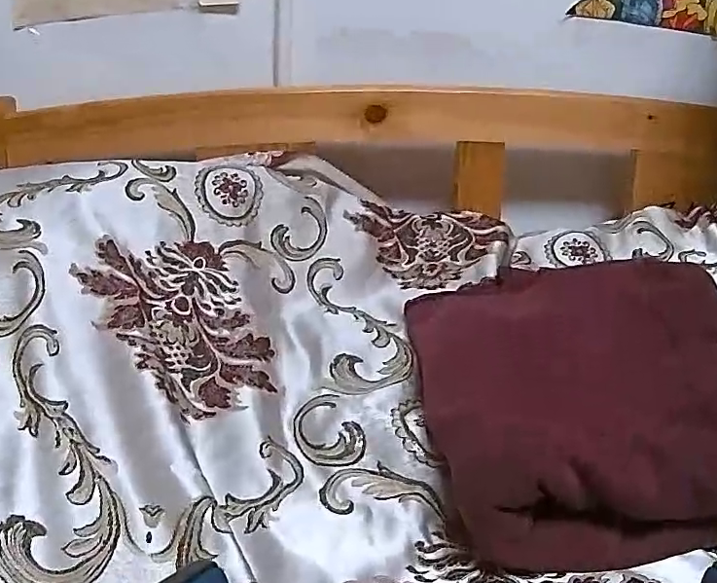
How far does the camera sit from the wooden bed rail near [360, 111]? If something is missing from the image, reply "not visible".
~71.5 centimeters
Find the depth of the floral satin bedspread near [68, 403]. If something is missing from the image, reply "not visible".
~39.1 centimeters
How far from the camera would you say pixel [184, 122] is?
~70.7 centimeters
